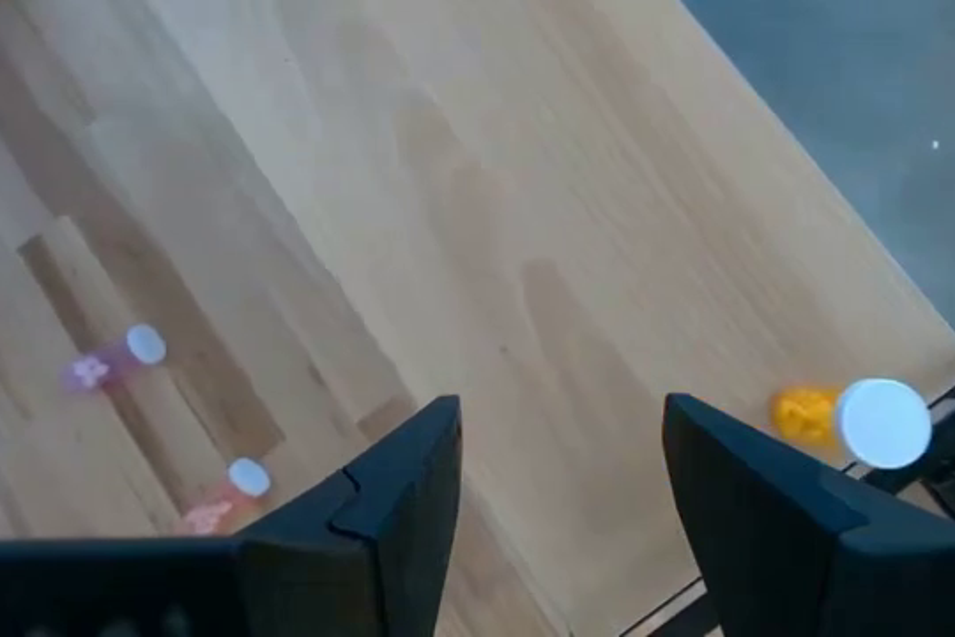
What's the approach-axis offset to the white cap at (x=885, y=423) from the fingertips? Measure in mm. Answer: 53 mm.
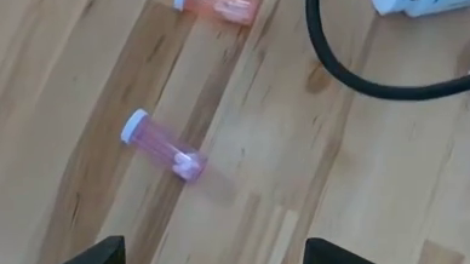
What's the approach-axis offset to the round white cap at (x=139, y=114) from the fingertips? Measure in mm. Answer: 189 mm.
